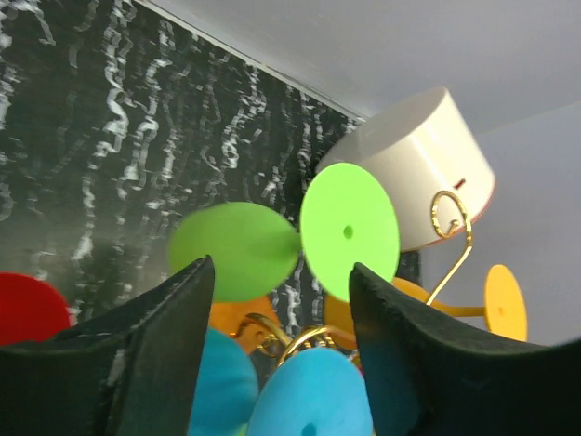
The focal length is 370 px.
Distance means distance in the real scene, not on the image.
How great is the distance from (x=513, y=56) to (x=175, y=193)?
62.2cm

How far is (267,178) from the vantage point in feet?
1.98

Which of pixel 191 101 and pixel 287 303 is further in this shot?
pixel 287 303

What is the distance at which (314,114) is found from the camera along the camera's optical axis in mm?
711

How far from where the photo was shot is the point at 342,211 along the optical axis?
0.19 meters

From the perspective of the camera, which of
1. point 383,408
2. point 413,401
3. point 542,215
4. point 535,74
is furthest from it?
point 542,215

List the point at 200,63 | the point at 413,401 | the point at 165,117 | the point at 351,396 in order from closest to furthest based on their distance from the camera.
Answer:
the point at 413,401
the point at 351,396
the point at 165,117
the point at 200,63

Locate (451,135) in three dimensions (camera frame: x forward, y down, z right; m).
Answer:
(0.517, -0.117, 0.227)

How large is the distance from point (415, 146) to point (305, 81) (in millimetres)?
302

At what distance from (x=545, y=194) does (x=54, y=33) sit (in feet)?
2.88

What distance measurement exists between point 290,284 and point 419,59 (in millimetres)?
463

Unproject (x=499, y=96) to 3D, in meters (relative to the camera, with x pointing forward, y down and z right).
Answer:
(0.746, -0.249, 0.428)

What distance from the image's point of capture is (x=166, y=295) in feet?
0.33

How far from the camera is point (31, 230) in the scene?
1.238ft

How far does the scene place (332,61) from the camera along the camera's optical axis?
0.67 meters

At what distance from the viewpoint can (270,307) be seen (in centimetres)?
53.9

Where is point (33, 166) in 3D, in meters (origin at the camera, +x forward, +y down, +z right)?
(0.389, -0.056, -0.280)

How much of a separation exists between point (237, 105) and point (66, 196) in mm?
296

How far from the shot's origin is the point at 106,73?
1.508ft

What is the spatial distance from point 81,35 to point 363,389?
0.51m

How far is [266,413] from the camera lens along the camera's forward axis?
142 mm

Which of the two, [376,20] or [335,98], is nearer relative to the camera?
[376,20]

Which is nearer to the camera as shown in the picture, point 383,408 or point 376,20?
point 383,408
